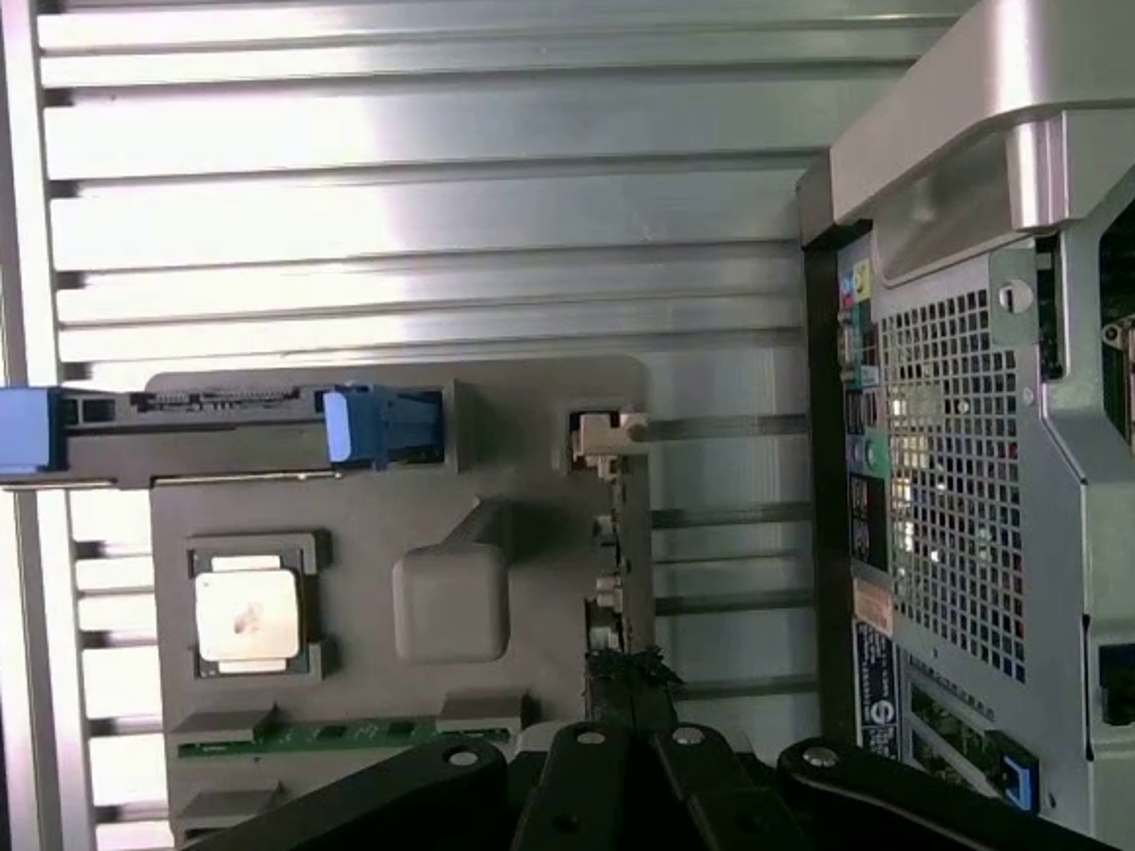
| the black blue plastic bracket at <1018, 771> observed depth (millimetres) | 207 |
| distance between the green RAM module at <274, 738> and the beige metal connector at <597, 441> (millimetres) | 213 |
